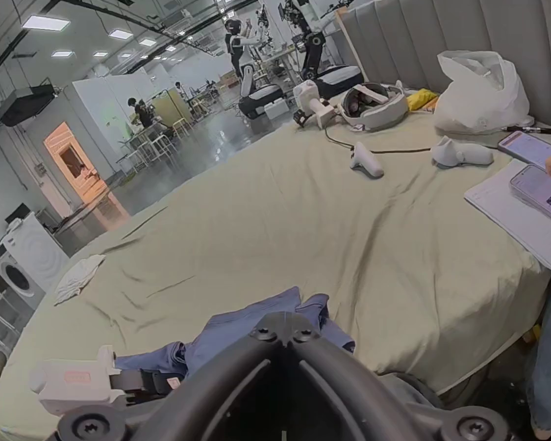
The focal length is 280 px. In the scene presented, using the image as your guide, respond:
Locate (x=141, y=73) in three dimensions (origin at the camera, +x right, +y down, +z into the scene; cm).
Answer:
(-388.4, -408.2, 663.0)

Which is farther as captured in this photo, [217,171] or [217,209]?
[217,171]

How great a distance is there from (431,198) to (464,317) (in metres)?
0.236

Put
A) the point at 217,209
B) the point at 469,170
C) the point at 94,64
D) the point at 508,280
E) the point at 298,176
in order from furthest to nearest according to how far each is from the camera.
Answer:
the point at 94,64
the point at 217,209
the point at 298,176
the point at 469,170
the point at 508,280

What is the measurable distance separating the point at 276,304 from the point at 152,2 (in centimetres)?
926.4

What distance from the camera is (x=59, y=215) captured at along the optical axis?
249.32 inches

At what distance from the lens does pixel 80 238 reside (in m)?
4.118

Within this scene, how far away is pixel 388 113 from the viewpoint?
70.6 centimetres

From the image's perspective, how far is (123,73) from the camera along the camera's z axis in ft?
21.680

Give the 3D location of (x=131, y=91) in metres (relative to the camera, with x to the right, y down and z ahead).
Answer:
(-4.110, -3.510, 6.616)

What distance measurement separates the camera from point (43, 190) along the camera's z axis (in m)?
6.010

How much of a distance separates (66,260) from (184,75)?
6179 mm

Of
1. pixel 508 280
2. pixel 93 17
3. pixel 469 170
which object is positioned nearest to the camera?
pixel 508 280

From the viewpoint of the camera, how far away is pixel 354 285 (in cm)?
40.1

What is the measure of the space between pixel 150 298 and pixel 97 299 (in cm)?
31.0

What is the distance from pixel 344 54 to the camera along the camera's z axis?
3.808 meters

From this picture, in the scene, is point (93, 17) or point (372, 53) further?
point (93, 17)

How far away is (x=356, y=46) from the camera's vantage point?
106.5cm

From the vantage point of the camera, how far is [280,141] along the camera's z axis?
109.5 centimetres

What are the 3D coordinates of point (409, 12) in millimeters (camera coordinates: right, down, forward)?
(397, -611, 605)

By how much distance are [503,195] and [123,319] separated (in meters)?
0.849

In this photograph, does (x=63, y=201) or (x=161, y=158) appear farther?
(x=63, y=201)

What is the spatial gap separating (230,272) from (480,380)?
674 millimetres
